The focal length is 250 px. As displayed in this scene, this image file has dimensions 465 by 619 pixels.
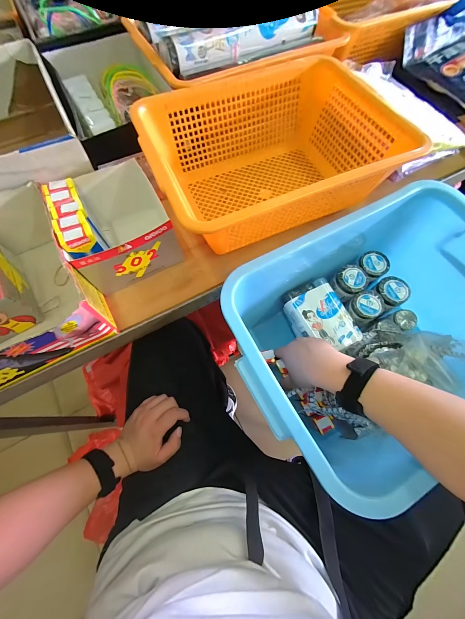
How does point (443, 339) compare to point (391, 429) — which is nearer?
point (391, 429)

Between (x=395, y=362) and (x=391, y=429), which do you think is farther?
(x=395, y=362)

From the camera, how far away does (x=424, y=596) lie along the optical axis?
3.231 feet

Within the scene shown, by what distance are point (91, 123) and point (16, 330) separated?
1.315 ft

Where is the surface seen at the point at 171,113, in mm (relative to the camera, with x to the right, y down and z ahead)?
(-99, -320, 410)

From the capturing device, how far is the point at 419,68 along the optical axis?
0.557m

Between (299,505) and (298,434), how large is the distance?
19.7 cm

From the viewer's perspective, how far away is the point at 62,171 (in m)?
0.357

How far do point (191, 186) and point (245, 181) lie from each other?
0.340 feet

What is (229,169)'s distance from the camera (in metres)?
0.502

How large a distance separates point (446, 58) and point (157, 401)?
3.001 ft

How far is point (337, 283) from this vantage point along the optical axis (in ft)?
1.750

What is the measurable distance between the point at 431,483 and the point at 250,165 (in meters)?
0.560

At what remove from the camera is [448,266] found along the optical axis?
0.486 metres

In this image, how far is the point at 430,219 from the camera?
483 millimetres

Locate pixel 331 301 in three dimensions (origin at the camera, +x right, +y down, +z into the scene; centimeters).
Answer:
(19.9, -1.6, 50.3)

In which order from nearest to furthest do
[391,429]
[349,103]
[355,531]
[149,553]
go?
[391,429]
[149,553]
[355,531]
[349,103]

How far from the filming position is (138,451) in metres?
0.397

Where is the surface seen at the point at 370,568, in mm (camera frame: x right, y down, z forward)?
(204, 382, 372)

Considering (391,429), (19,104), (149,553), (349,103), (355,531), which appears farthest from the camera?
(19,104)

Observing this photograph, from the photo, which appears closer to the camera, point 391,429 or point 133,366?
point 391,429

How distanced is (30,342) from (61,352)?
0.187 ft

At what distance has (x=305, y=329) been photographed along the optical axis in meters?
0.492
